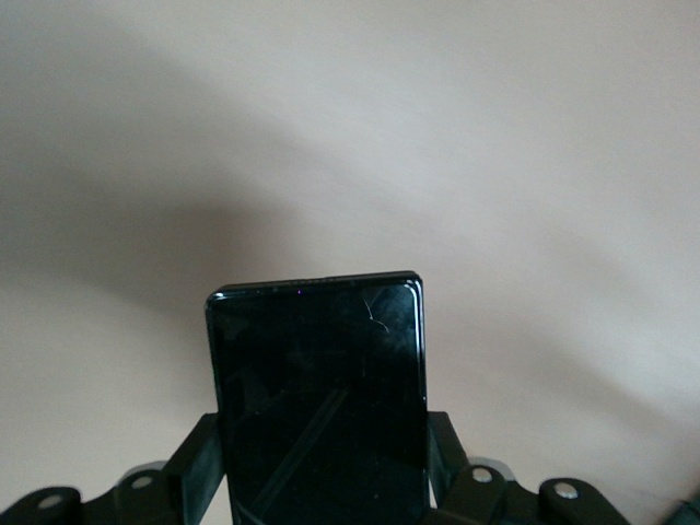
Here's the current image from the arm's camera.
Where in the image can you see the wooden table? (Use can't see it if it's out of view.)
can't see it
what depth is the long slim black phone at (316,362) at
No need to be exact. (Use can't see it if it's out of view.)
139 millimeters from the camera.
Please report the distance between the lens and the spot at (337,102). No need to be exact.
Looks like 256 millimeters.
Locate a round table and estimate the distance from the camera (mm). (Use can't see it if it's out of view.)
can't see it
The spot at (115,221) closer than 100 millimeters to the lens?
No.
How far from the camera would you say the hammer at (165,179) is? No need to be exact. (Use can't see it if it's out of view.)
can't see it
